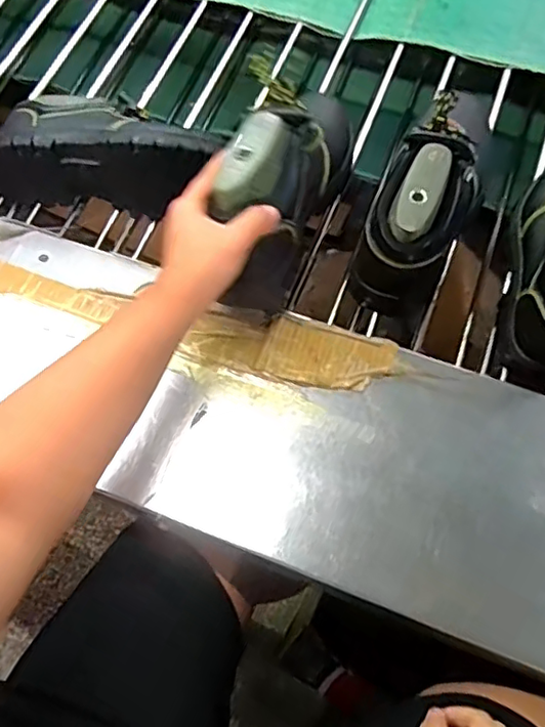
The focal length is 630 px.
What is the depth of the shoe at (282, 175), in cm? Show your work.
Opposite edges: (308, 93), (245, 310)
True span parallel to the image plane ≈ 21.7 cm
Apparent span = sqrt((308 - 245)^2 + (310 - 93)^2) = 226 px
Distance from the camera = focal length * true span / apparent span = 630 * 21.7 / 226 = 60.5 cm
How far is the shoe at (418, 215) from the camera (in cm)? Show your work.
Opposite edges: (472, 93), (376, 313)
True span parallel to the image plane ≈ 25.7 cm
Apparent span = sqrt((472 - 376)^2 + (313 - 93)^2) = 240 px
Distance from the camera = focal length * true span / apparent span = 630 * 25.7 / 240 = 67.5 cm
